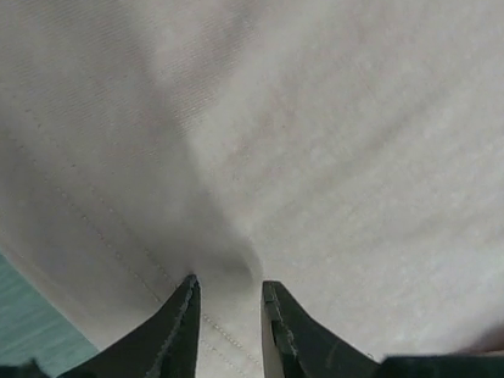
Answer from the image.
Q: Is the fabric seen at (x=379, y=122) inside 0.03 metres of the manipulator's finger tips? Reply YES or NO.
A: NO
